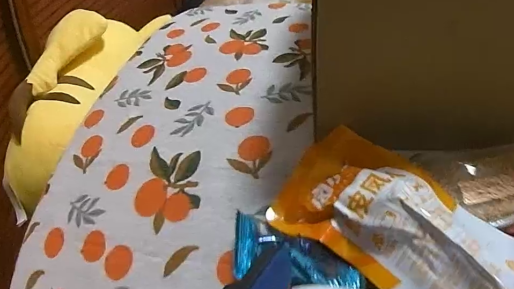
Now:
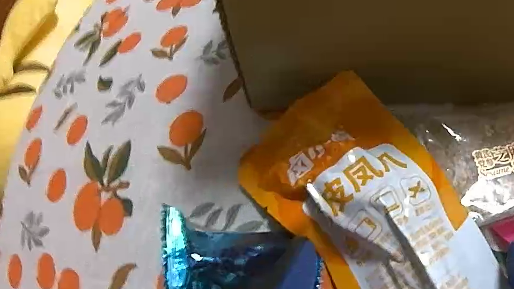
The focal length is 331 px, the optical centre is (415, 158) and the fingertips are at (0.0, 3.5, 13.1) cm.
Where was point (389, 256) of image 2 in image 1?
[411, 236]
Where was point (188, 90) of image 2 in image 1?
[255, 119]
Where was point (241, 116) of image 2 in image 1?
[303, 143]
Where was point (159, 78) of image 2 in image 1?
[227, 107]
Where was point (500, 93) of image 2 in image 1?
[487, 138]
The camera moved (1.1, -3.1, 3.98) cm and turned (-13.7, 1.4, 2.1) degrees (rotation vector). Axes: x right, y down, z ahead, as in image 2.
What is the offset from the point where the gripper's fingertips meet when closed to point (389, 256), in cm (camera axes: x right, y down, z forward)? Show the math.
In image 1: (411, 236)
Lens distortion: small
With the camera's turn undone = (411, 236) rotated by (13.7, -1.4, -2.1) degrees = (404, 156)
Parallax in y = 156 − 256 = -100 px
Pixels from centre = 156 − 158 = -2 px
Depth = (focal length × move down − pixels from centre × move ahead) ÷ parallax = (331 × (-3.1) − (-2) × 3.98) ÷ (-100) = (-1026.1 − (-7.96)) ÷ (-100) = -1018.14 ÷ (-100) = 10.2 cm
Right of the camera = (x − centre x) × depth ÷ focal length = (389 − 415) × 10.2 ÷ 331 = -0.8 cm
Down from the camera = (y − centre y) × depth ÷ focal length = (256 − 158) × 10.2 ÷ 331 = 3.0 cm
Offset = (right, down, depth) − fingertips = (-0.8, 3.0, 10.2) − (0.0, 3.5, 13.1) = (-0.8, -0.5, -2.9) cm
Between the fingers? maybe
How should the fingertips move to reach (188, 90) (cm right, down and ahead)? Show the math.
In image 1: (255, 119)
Lens distortion: too large to triangulate
Estimated depth ≈ 14.6 cm
Right of the camera ≈ -12.3 cm
Down from the camera ≈ -3.7 cm
Offset = (right, down, depth) − fingertips = (-12.3, -3.7, 14.6) − (0.0, 3.5, 13.1) = (-12.3, -7.2, 1.5) cm
Between the fingers? no
